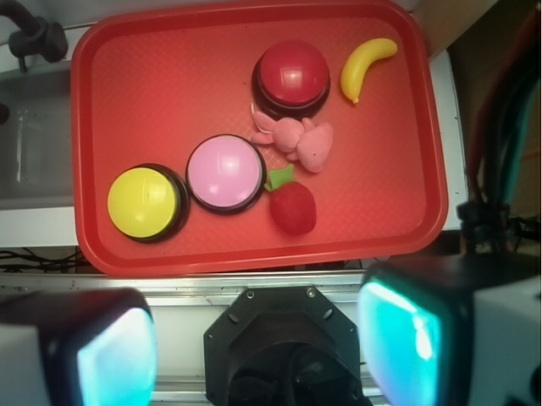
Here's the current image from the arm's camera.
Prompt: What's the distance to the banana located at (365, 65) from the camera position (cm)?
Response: 30.3 cm.

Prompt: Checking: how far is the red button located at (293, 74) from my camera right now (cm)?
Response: 28.4 cm.

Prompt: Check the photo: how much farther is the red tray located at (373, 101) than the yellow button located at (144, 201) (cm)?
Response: 4.3 cm.

